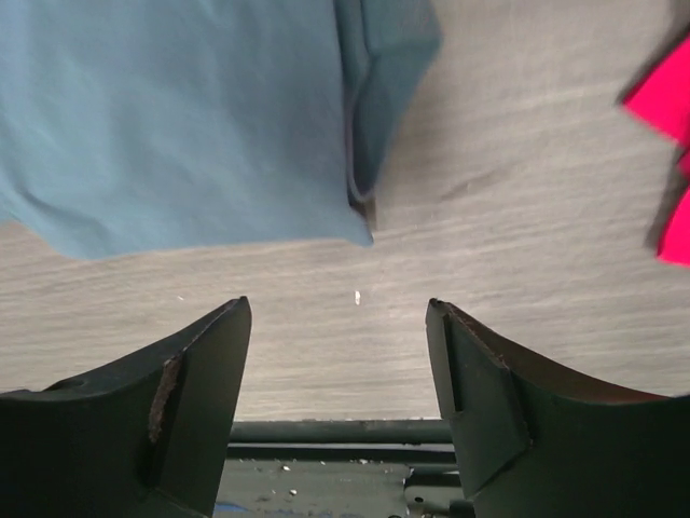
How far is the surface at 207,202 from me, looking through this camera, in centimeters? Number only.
21.4
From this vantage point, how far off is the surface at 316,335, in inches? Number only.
9.9
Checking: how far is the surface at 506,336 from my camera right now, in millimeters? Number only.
225
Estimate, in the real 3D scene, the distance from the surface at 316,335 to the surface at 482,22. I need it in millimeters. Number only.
177
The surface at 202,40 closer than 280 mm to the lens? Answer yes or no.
yes
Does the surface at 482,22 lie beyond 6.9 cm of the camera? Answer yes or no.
yes
